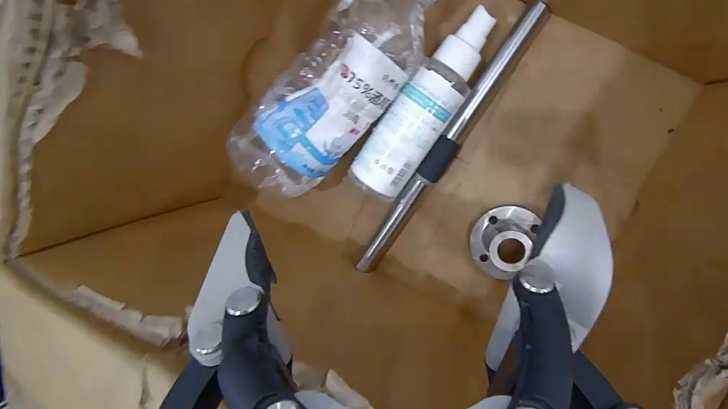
If the arm reached for the image centre instead of the round metal flange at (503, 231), which way would it need to shift to reach the round metal flange, left or right?
right
Would lifting the round metal flange straight up in the picture leave it on the right side of the image?
yes
